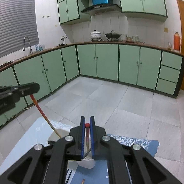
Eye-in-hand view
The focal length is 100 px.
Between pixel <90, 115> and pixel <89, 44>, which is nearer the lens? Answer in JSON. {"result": "pixel <90, 115>"}
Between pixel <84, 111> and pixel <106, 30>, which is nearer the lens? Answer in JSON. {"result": "pixel <84, 111>"}
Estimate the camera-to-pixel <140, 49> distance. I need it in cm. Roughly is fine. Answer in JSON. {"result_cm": 132}
